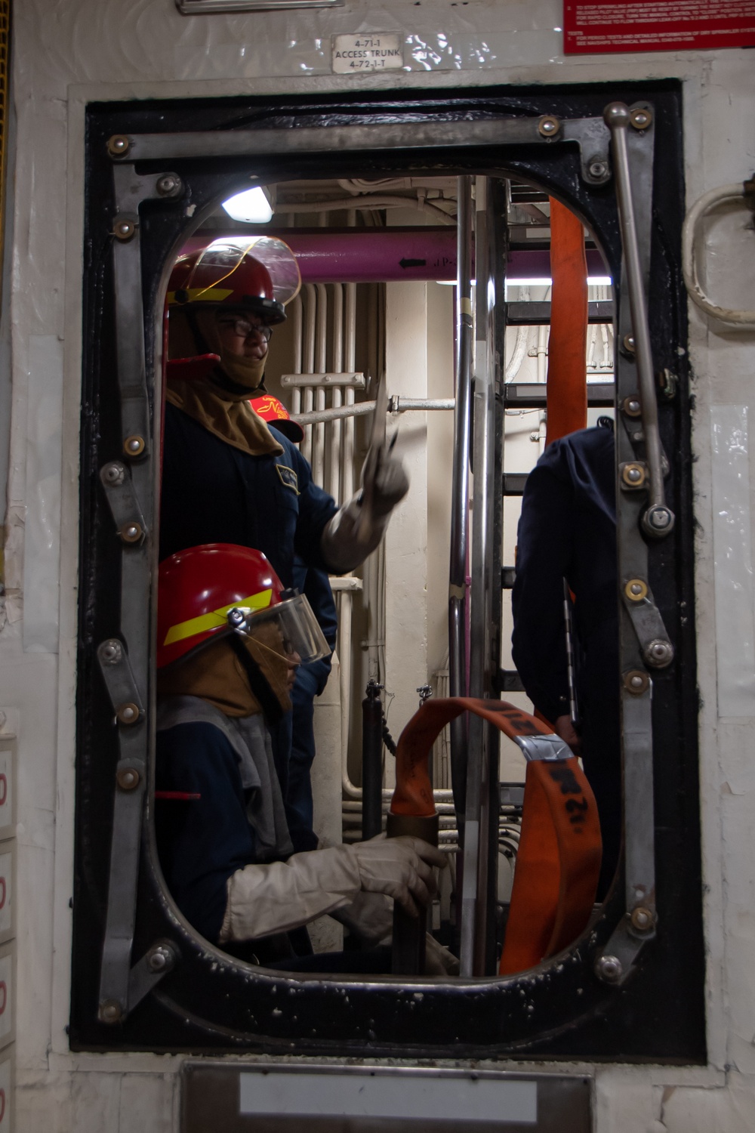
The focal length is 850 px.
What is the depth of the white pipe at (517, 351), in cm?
469.1
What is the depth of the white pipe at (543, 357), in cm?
471.9
